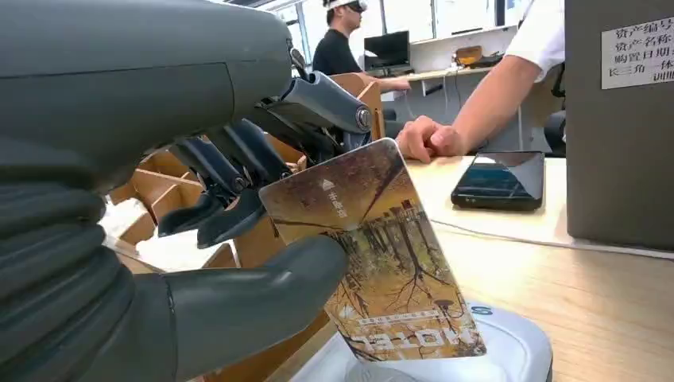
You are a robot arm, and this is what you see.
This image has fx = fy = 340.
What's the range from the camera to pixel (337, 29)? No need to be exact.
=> 1.8 meters
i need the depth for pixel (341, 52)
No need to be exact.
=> 1.8 meters
